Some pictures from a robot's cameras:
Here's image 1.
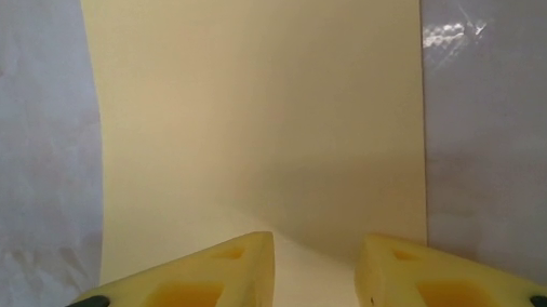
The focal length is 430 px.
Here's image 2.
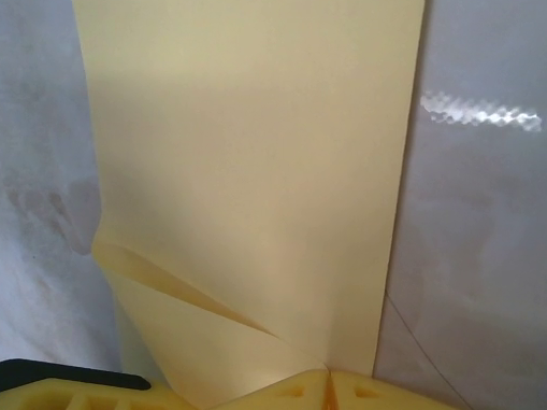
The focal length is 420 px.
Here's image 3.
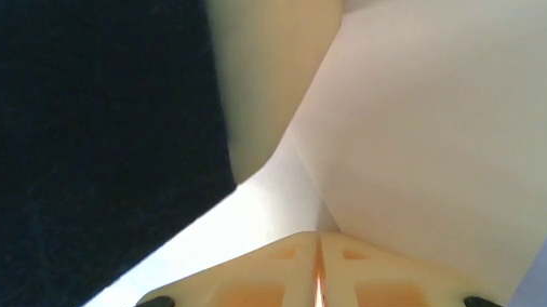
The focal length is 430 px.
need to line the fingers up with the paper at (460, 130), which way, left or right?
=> The paper at (460, 130)? right.
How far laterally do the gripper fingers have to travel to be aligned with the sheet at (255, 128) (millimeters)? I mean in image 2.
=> 16 mm left, more or less.
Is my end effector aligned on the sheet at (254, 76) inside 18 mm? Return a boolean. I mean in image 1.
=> false
